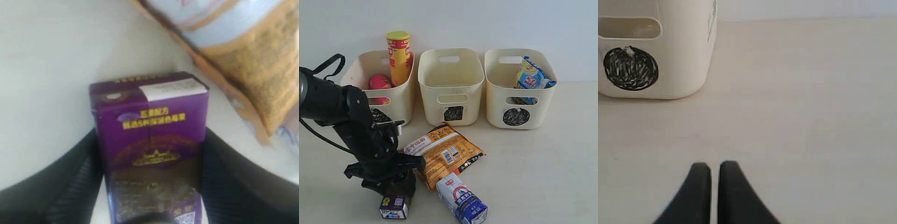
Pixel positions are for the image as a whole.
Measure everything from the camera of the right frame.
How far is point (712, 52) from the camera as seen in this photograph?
572 millimetres

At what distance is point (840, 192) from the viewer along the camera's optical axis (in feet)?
1.162

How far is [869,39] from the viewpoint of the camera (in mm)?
613

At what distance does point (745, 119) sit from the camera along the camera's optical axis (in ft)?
1.440

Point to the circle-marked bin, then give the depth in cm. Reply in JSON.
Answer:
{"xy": [642, 40], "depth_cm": 40.4}

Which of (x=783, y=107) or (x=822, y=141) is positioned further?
(x=783, y=107)

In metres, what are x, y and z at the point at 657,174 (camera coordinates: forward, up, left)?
(0.367, -0.064, 0.092)

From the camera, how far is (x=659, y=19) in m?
0.382

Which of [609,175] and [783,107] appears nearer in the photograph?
[609,175]

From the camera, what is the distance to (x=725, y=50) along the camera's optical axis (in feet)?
1.916

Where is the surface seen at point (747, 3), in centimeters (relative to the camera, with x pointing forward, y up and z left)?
(65.9, 20.0, -0.1)

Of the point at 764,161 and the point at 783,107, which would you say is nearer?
the point at 764,161

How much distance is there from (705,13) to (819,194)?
0.796 ft

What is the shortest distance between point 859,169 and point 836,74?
0.597ft

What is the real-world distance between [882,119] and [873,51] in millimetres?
175

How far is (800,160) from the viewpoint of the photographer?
0.386m

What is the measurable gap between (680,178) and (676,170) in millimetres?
12

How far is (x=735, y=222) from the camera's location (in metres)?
0.082
